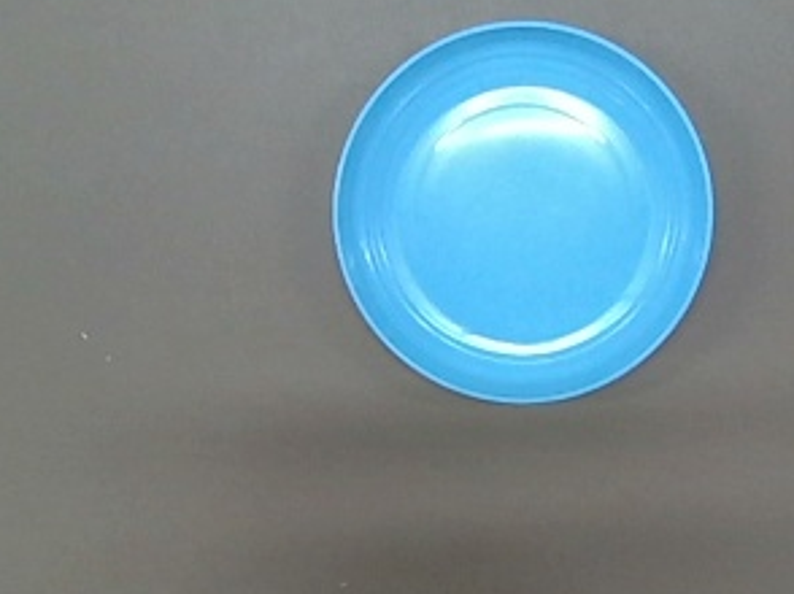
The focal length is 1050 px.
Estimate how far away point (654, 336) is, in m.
0.556
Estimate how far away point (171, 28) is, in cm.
55.2
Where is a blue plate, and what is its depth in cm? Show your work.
Position in the image: (522, 203)
Edges: (523, 22), (523, 403)
Span in pixels = 403 - 22 = 381 px
Physical span ≈ 19.7 cm
Distance = focal length * physical span / span in pixels = 1050 * 19.7 / 381 = 54.3 cm
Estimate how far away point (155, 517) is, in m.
0.597
